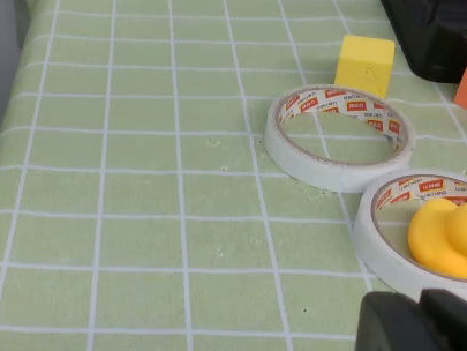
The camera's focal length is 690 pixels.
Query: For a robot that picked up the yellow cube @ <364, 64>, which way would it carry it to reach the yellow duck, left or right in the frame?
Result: right
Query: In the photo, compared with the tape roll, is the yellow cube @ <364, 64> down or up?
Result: up
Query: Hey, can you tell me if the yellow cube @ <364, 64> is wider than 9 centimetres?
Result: No.
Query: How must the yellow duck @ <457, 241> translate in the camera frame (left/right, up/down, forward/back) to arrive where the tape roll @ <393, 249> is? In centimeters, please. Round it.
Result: 3 to the left, then 1 down, then 1 forward
